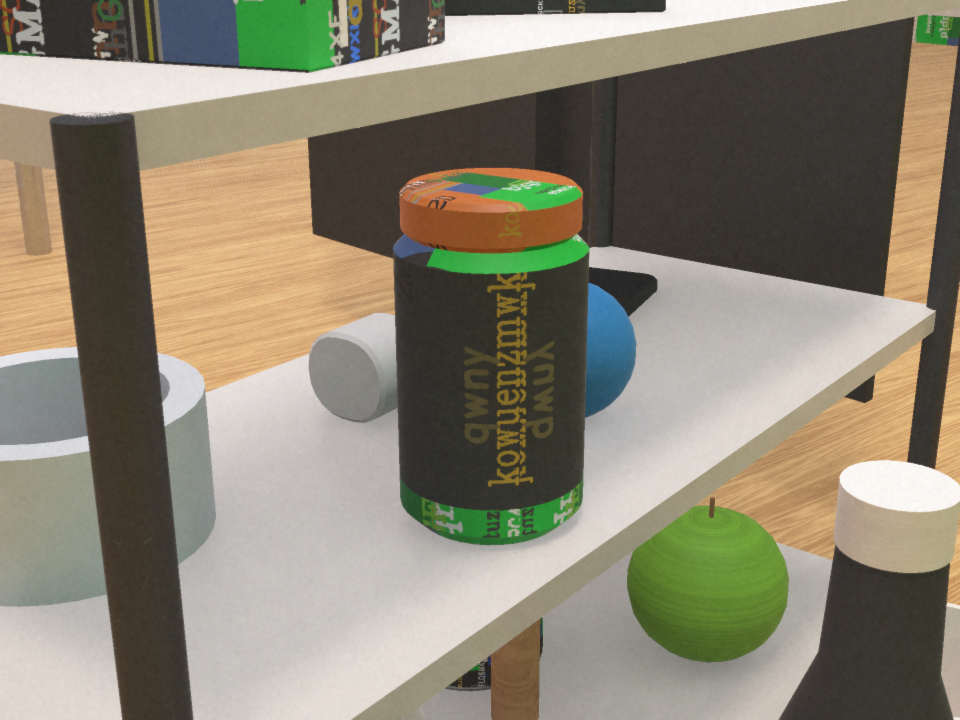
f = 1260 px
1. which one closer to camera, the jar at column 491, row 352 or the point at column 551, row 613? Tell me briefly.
It's the jar at column 491, row 352.
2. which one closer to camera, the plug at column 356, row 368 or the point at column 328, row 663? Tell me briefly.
It's the point at column 328, row 663.
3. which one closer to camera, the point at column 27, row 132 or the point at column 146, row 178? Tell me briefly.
It's the point at column 27, row 132.
